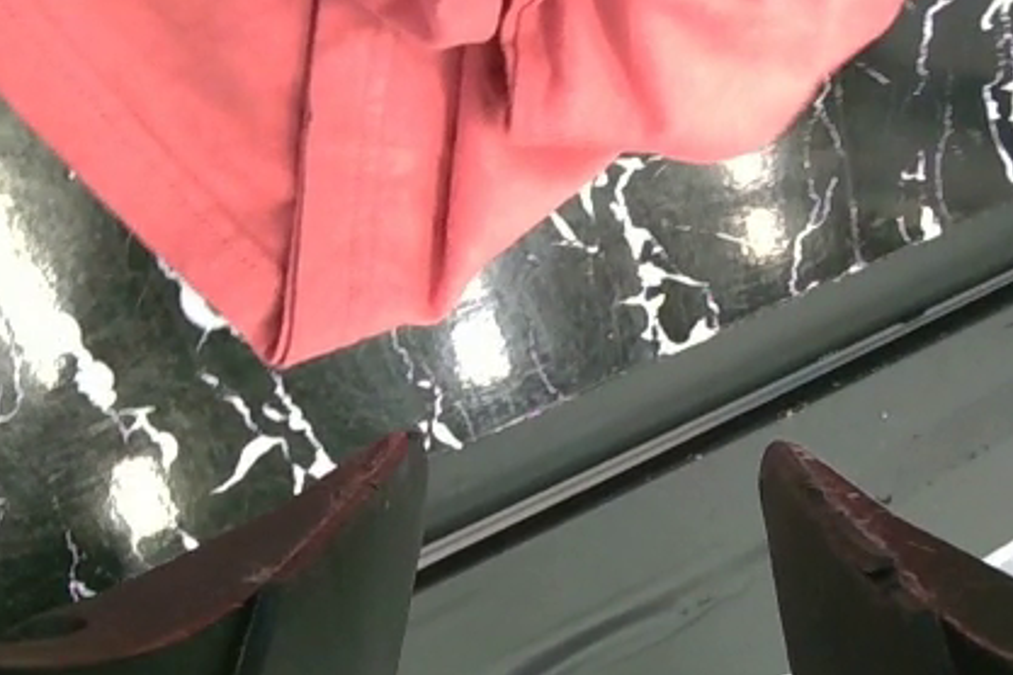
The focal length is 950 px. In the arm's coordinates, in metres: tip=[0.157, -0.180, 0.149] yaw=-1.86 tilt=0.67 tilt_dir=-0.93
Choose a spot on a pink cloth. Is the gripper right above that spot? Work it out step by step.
Pink cloth: at (336, 3)
Where the gripper would land: (399, 259)
Offset right in the image: about -0.013 m
Offset up in the image: about 0.066 m
Image right, in the arm's axes = (cos(yaw), sin(yaw)) = (cos(-1.86), sin(-1.86)) = (-0.285, -0.958)
Image up, in the arm's axes = (-sin(yaw), cos(yaw)) = (0.958, -0.285)
Move = offset right * image right + offset up * image up = -0.013 * (-0.285, -0.958) + 0.066 * (0.958, -0.285) = (0.067, -0.006) m
Goal = tip + move = (0.157, -0.180) + (0.067, -0.006) = (0.224, -0.186) m
Distance to move = sqrt(0.067^2 + (-0.006)^2) = 0.067 m
Lined up (within 0.02 m)? 0.067 >= 0.02, so no
